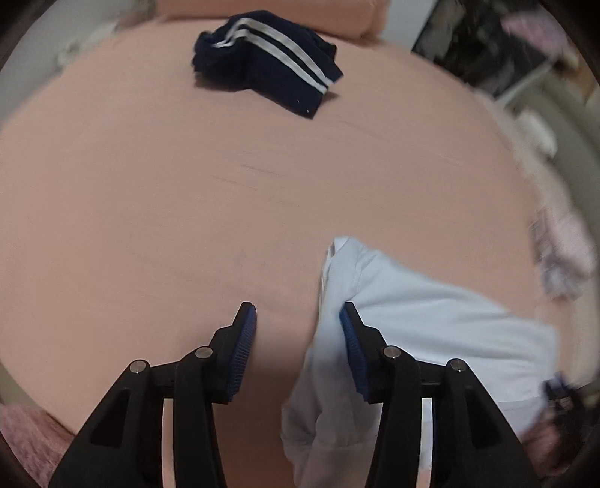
the spot at 317,113 z-depth (inches): 9.5
the spot at 271,68 z-depth (inches): 7.7
the spot at 329,93 z-depth (inches): 10.7
the spot at 287,381 z-depth (inches): 4.9
the spot at 410,311 z-depth (inches): 5.9
